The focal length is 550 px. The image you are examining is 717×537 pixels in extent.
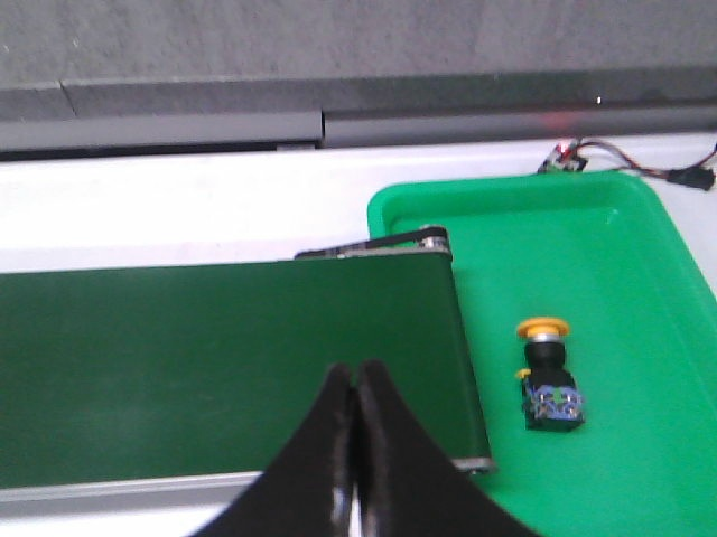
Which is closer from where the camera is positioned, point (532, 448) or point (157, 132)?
point (532, 448)

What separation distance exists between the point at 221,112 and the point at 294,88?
73 millimetres

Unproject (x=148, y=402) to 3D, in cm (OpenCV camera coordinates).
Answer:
(-12.5, 8.9, 33.5)

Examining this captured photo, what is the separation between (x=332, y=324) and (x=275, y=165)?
237mm

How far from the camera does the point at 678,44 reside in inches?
20.89

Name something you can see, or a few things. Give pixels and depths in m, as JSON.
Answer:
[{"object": "button", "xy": [546, 376], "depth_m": 0.387}, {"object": "green tray", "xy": [629, 256], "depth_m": 0.488}]

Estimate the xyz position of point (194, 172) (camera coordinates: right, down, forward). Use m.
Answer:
(-0.157, -0.081, 0.540)

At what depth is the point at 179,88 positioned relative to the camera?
1.586 ft

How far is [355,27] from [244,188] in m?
0.189

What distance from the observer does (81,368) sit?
0.347 m

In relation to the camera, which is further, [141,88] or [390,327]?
[141,88]

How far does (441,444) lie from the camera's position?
12.62 inches

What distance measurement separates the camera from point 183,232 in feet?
1.625

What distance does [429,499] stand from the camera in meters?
0.066

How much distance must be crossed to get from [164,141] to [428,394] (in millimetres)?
365

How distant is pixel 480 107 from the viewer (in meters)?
0.545

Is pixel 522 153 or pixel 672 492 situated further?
pixel 522 153

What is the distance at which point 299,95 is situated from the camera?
1.643ft
